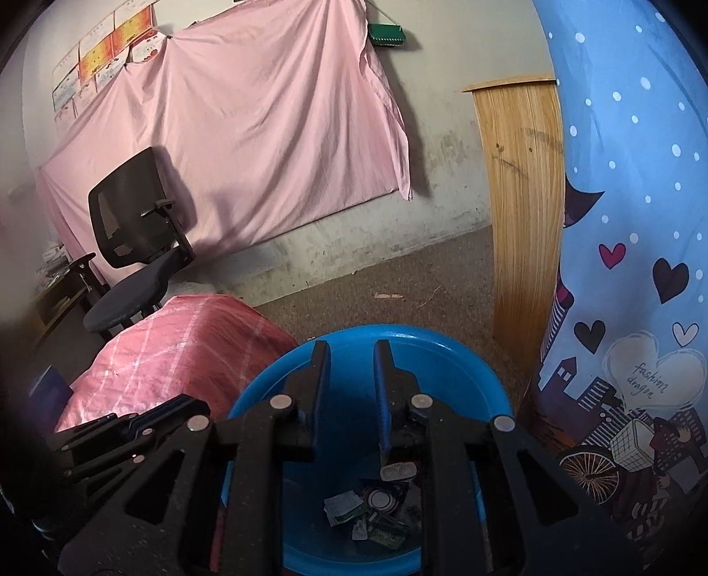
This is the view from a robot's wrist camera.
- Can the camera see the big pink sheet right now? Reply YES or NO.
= YES.
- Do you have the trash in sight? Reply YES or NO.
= YES.
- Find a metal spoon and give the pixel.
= Not visible.
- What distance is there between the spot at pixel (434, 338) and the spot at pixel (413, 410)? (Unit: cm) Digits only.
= 20.7
